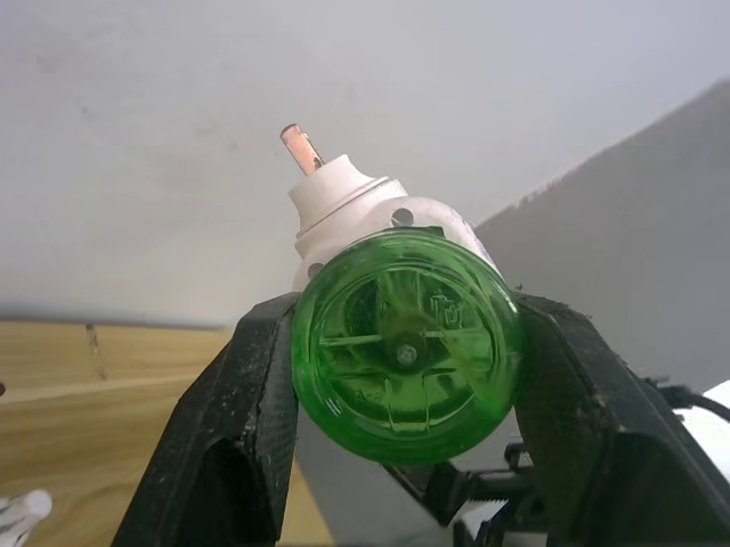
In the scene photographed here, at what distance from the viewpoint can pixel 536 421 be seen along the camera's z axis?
0.08 m

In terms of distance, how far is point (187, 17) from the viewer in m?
0.18

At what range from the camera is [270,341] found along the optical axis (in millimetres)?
76

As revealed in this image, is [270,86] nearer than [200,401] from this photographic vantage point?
No

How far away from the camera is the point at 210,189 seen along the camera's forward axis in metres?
0.28

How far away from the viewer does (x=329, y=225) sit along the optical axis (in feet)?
0.37

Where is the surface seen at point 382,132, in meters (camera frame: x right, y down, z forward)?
(0.018, -0.094, 0.315)

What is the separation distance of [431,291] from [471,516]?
6.54 inches

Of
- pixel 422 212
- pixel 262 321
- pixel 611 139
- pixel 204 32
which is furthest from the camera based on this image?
pixel 611 139

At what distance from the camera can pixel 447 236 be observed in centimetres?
10.2

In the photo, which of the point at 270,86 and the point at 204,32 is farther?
the point at 270,86

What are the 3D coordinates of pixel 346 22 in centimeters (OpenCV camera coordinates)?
(-0.5, -11.7, 21.4)

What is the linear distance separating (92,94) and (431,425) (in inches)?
7.50

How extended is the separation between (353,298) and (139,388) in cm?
32.7

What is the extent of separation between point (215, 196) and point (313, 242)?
7.52 inches

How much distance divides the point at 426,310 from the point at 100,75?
0.570ft

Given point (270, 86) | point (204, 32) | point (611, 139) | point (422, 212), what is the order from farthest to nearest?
point (611, 139) → point (270, 86) → point (204, 32) → point (422, 212)

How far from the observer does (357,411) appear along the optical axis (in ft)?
0.27

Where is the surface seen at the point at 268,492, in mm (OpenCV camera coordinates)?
(-12, 32, 63)

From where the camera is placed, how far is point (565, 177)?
0.60m

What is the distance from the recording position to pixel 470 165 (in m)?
0.44

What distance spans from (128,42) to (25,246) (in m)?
0.14

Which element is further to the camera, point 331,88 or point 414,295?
point 331,88
